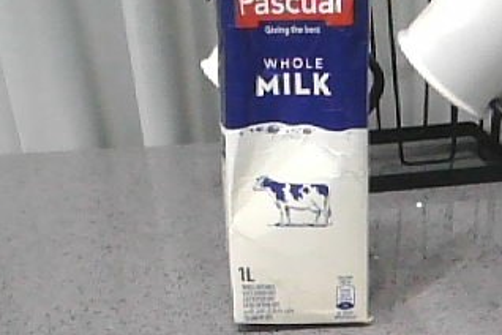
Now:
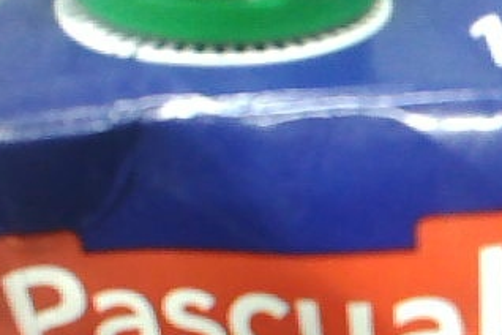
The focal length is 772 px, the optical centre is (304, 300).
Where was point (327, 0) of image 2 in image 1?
out of view
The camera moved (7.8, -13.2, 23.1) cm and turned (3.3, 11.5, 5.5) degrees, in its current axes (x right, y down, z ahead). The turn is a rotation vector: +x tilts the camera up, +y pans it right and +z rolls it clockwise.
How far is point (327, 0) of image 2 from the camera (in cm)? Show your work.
Same point in image 1: out of view, so can't triangulate
Depth by eye ≈ 6.3 cm
